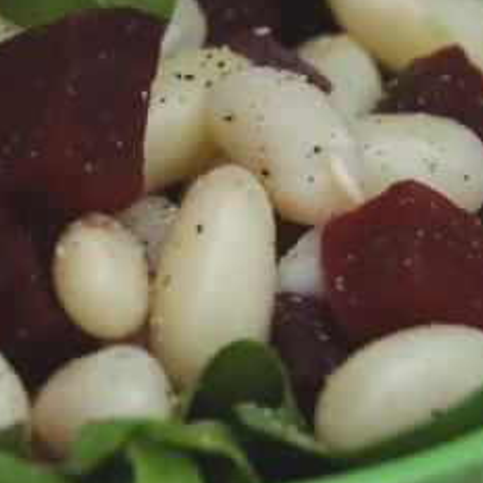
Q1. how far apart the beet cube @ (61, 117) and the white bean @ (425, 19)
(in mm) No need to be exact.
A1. 51 mm.

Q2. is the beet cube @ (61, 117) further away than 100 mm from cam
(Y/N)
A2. Y.

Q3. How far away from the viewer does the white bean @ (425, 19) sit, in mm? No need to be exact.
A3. 341 mm.

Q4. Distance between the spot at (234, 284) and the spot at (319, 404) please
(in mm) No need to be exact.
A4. 12 mm.

